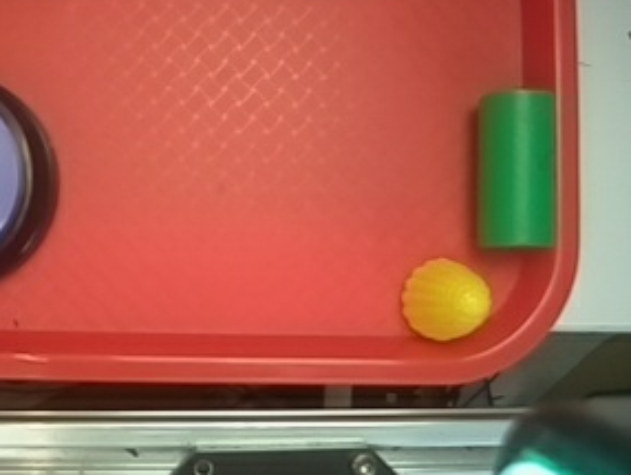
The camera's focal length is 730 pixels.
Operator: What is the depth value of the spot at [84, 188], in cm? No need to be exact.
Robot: Its depth is about 30 centimeters.
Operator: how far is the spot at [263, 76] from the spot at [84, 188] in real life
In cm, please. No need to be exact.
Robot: Somewhere around 9 centimeters.
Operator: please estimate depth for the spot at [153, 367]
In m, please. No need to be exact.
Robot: It's 0.28 meters away.
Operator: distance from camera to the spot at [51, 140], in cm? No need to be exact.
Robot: Roughly 29 centimeters.
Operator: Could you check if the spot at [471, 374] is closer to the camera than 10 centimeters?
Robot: nope
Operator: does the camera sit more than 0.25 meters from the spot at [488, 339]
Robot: yep
